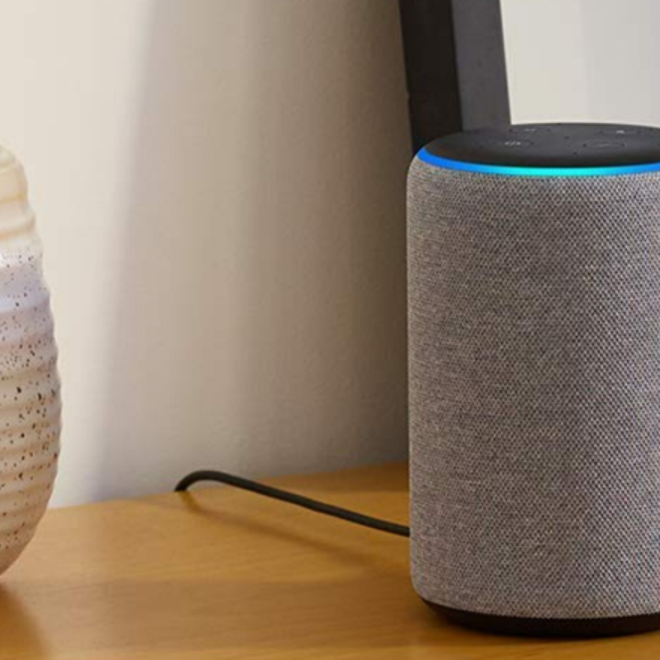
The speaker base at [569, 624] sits 882 mm from the camera.
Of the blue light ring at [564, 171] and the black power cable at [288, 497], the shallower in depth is the blue light ring.
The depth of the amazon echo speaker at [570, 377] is 864 mm.
